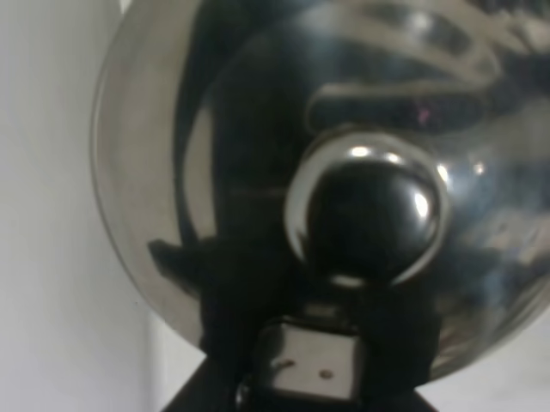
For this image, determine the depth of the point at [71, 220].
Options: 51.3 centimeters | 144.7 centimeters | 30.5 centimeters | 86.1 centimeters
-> 30.5 centimeters
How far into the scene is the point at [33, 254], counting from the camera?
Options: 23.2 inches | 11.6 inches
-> 11.6 inches
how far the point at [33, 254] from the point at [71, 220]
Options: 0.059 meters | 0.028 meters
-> 0.028 meters
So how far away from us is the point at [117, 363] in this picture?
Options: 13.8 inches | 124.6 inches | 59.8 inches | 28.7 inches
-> 13.8 inches
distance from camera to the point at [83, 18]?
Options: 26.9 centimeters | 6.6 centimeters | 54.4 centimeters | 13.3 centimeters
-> 26.9 centimeters
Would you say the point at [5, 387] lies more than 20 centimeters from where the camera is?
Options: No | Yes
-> Yes
